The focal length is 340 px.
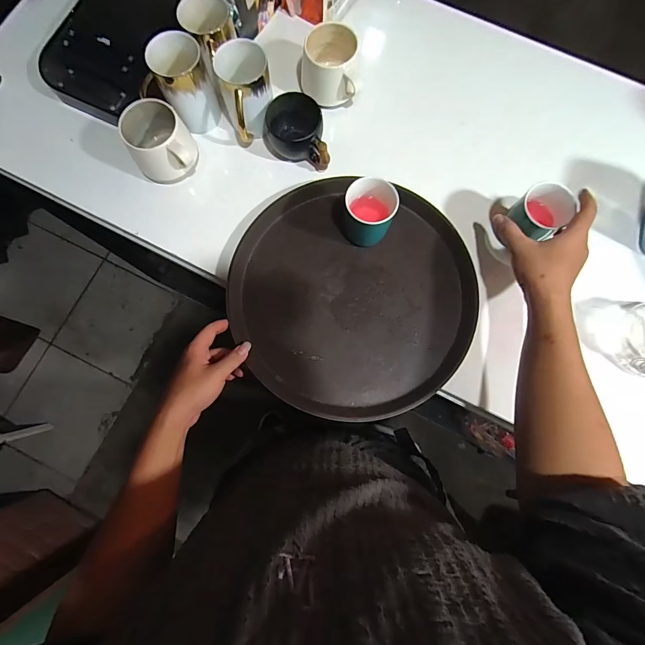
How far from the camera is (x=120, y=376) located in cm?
139.7

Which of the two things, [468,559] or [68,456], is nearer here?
[468,559]

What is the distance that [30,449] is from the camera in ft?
4.269

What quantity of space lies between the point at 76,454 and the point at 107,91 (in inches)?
52.61

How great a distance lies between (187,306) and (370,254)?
3.694ft

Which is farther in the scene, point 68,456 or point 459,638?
point 68,456

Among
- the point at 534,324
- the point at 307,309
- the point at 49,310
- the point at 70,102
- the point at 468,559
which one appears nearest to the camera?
the point at 468,559

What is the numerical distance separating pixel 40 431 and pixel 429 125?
5.400 ft

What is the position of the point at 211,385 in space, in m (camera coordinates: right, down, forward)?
(-0.133, 0.075, 0.409)

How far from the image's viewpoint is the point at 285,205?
506mm

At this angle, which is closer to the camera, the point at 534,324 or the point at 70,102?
the point at 534,324

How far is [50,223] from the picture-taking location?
1.443 meters

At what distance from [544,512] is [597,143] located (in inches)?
22.08

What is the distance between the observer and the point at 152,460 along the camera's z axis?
359 millimetres

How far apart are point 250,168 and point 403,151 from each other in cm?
28.2

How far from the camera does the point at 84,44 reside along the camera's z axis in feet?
1.672

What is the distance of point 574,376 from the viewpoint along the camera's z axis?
0.358 metres

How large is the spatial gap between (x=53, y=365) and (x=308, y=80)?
1485 mm

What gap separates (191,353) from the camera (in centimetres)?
42.3

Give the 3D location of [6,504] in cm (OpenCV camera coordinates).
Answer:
(-106.6, 61.5, 115.8)

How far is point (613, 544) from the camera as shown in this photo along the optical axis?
0.248 meters

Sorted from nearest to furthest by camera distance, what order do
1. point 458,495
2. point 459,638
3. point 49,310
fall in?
point 459,638 < point 458,495 < point 49,310

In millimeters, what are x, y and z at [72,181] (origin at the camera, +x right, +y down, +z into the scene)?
(-397, -223, 543)
